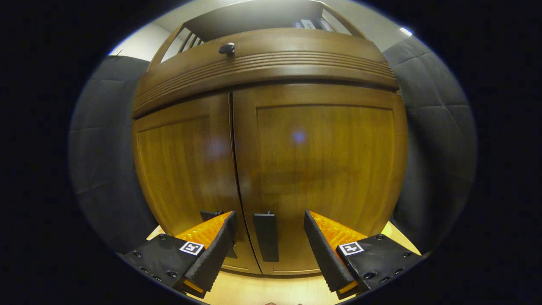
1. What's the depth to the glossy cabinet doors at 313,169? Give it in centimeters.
17.6 centimetres
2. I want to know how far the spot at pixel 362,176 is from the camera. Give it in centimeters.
17.0 centimetres
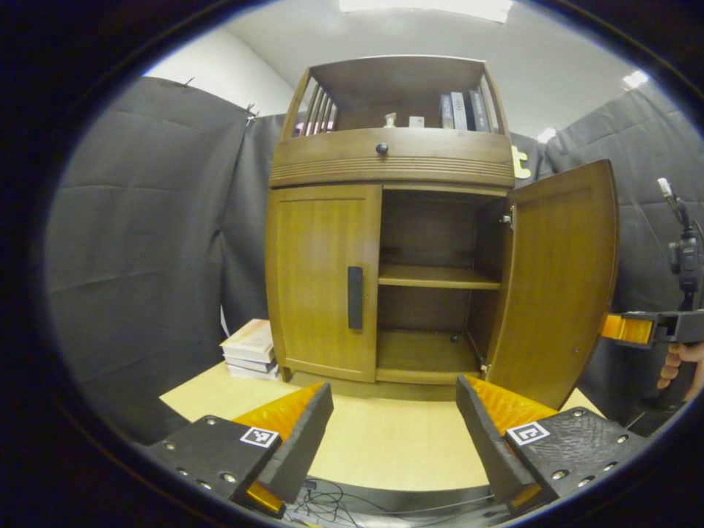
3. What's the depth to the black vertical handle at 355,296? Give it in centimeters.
49.5 centimetres
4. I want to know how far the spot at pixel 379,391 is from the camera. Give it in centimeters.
58.8 centimetres
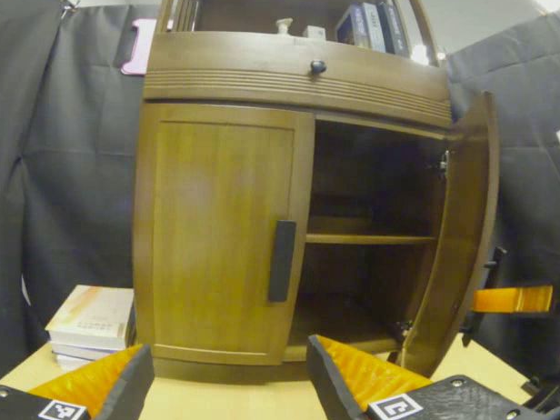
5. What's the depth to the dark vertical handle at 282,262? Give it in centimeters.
46.3 centimetres
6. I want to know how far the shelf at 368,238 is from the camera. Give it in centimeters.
53.7 centimetres
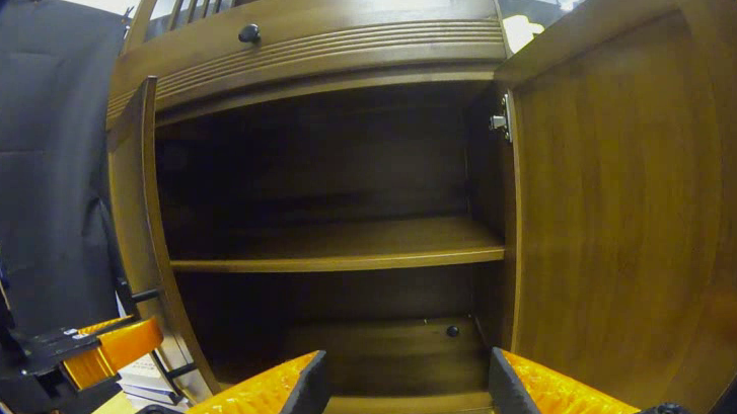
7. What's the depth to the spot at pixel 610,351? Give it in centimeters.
14.0 centimetres
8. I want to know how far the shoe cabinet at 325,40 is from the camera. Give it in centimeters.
32.1 centimetres
